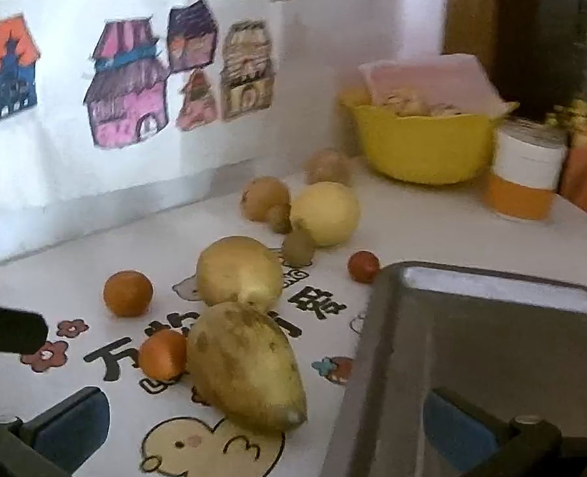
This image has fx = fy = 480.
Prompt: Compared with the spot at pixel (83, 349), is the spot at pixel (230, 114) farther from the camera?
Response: yes

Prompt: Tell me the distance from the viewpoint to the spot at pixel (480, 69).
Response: about 55.9 centimeters

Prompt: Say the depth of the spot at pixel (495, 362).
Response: about 28.5 centimeters

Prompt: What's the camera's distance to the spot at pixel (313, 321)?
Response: about 32.0 centimeters

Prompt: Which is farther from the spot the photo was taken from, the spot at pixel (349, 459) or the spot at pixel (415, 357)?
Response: the spot at pixel (415, 357)

